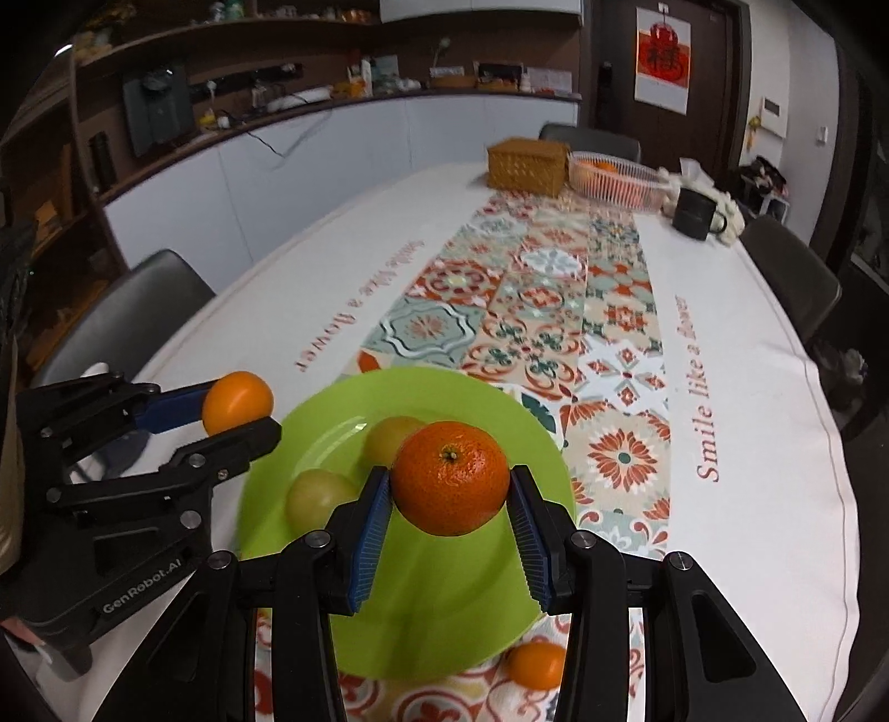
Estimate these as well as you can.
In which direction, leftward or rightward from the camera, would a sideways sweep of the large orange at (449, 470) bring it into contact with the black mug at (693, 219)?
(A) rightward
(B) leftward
A
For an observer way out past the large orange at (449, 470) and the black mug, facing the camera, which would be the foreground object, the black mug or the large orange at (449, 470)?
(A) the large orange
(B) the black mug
B
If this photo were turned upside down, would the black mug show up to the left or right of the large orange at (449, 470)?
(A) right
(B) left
B
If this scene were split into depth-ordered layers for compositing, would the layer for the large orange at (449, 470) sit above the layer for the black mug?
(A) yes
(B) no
A
